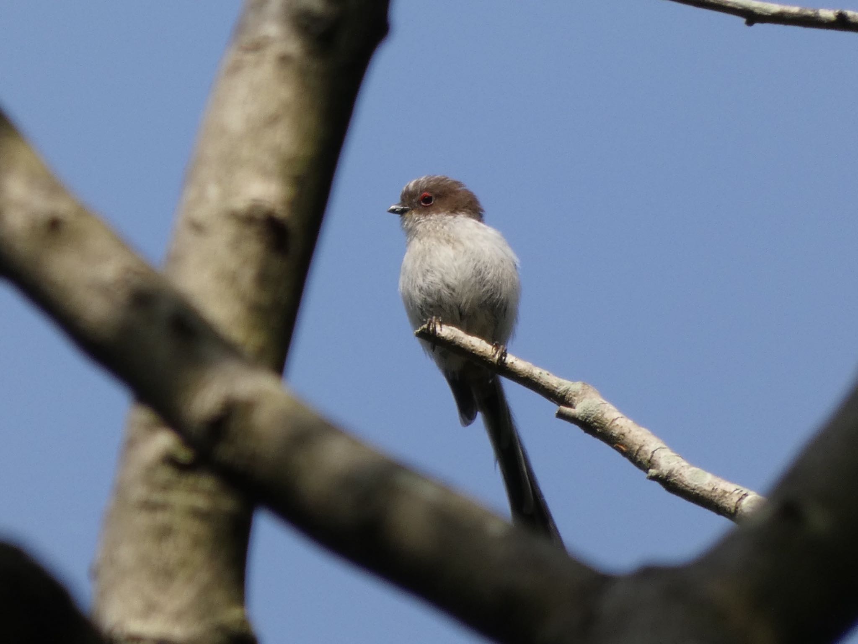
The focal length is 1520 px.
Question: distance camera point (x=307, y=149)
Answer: ~24.1 cm

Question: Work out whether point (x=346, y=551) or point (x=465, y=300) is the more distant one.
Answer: point (x=465, y=300)

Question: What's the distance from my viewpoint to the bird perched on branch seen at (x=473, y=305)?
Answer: ~50.7 cm

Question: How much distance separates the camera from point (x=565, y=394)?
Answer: ~36.9 cm

